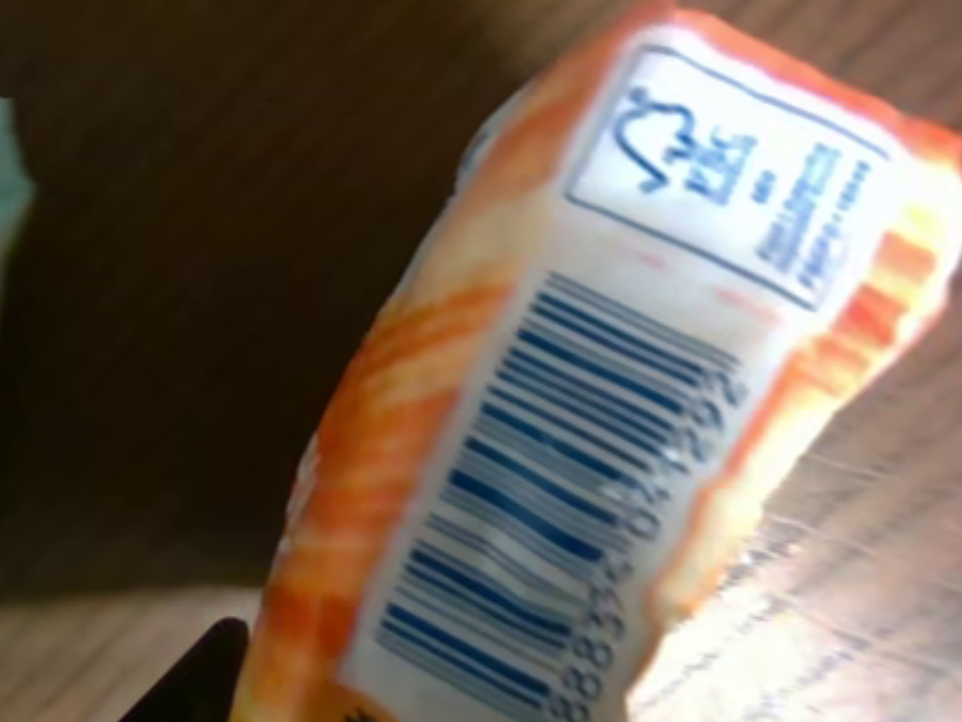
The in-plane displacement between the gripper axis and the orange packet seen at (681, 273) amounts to 2 cm right and 5 cm up.
